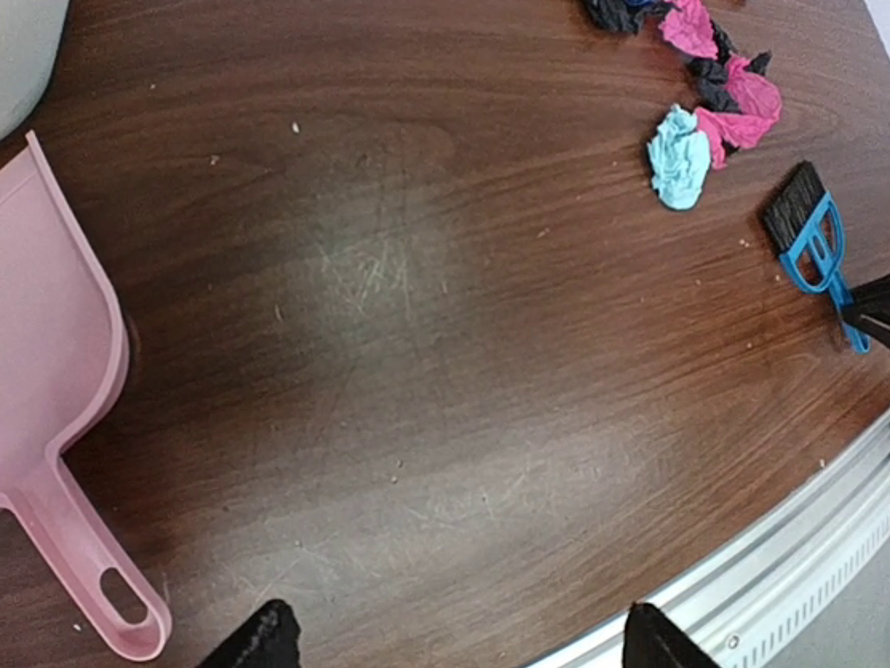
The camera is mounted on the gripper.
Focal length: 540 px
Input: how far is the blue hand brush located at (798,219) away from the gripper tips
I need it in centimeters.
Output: Distance is 38cm.
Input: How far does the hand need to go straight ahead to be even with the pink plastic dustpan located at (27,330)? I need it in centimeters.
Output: 10cm from the fingertips.
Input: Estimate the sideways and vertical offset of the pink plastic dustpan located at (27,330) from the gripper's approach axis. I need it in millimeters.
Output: Go 181mm to the left and 23mm up.
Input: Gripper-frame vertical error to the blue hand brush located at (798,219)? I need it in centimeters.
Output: Shift 4cm up.
